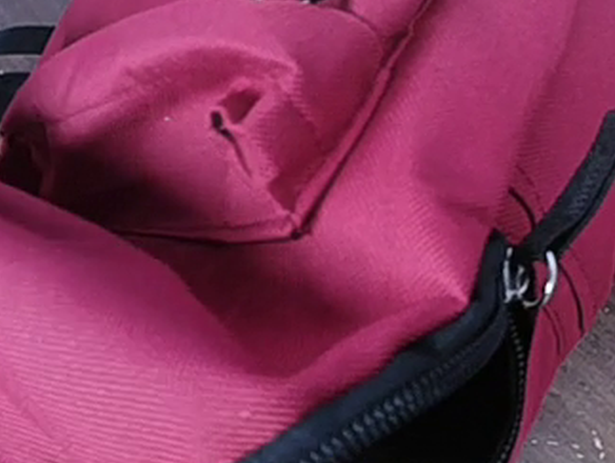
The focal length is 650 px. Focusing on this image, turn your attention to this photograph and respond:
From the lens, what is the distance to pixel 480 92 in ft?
0.460

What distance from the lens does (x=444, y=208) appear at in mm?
125

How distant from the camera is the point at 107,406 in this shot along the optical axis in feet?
0.348

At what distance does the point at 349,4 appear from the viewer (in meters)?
0.148

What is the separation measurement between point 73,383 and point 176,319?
2.2 centimetres

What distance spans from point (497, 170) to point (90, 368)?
0.091 metres

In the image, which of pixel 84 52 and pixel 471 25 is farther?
pixel 84 52

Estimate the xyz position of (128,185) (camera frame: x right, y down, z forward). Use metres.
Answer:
(-0.050, -0.013, 0.175)

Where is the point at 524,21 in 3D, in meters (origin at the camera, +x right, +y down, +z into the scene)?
(0.054, -0.053, 0.150)

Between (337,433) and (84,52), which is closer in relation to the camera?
(337,433)

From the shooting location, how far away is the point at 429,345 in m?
0.109

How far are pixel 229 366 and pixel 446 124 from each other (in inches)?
2.72

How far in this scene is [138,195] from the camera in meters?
0.173

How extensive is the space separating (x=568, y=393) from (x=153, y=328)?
0.601 feet

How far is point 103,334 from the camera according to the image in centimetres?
11.1

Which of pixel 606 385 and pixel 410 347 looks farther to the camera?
pixel 606 385

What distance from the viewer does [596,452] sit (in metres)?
0.222

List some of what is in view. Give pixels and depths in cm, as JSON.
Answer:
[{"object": "black zipper", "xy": [326, 448], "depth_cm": 9.5}]
